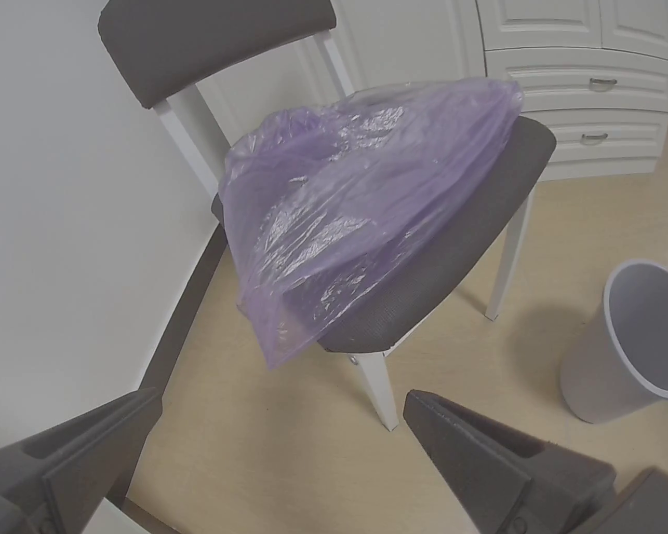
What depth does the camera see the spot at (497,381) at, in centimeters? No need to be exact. 50 cm.
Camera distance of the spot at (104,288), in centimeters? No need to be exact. Roughly 53 cm from the viewpoint.
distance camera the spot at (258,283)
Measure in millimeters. I'd say 147 mm.
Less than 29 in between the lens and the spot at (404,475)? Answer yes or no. yes
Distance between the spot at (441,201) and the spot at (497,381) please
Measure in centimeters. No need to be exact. The distance is about 49 cm.
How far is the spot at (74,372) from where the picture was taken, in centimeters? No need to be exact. 41 cm from the camera.
